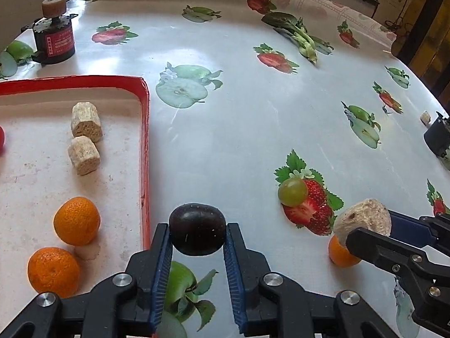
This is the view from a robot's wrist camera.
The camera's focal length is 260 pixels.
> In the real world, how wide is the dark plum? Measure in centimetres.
Roughly 2.6 cm.
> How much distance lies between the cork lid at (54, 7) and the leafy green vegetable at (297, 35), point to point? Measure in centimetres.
Roughly 43.1 cm.
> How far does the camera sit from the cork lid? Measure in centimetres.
Roughly 24.6 cm.
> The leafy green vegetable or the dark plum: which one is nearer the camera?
The dark plum.
